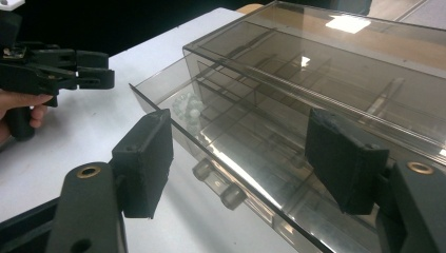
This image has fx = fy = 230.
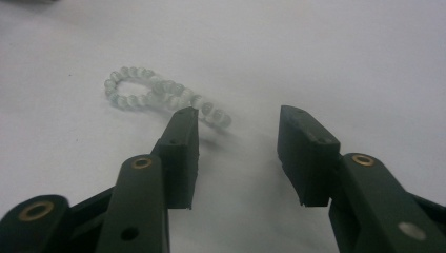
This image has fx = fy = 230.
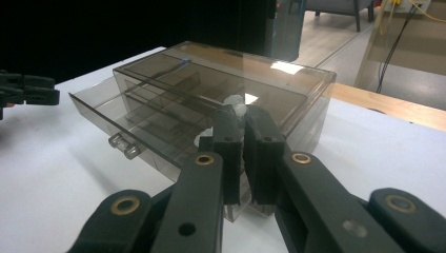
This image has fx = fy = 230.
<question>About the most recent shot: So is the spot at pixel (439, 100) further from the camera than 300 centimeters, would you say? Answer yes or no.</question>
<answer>No.</answer>
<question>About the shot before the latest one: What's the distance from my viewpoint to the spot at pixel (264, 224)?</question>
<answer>10.0 centimeters.</answer>
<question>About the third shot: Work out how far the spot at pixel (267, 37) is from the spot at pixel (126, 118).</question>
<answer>142.1 centimeters.</answer>
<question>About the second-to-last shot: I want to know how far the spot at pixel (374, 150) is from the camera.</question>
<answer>11.8 centimeters.</answer>
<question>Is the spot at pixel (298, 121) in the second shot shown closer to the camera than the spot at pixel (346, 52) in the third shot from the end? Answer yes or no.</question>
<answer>Yes.</answer>
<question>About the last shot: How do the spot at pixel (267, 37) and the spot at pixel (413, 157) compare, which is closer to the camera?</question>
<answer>The spot at pixel (413, 157).</answer>
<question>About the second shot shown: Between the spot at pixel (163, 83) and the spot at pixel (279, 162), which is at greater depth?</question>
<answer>The spot at pixel (163, 83).</answer>
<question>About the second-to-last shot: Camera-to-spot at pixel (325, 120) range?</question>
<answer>12.7 centimeters.</answer>
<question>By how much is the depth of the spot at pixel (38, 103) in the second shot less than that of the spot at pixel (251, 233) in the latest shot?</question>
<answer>9.0 centimeters.</answer>
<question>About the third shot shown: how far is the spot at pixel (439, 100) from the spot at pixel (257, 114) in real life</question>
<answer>213.5 centimeters.</answer>
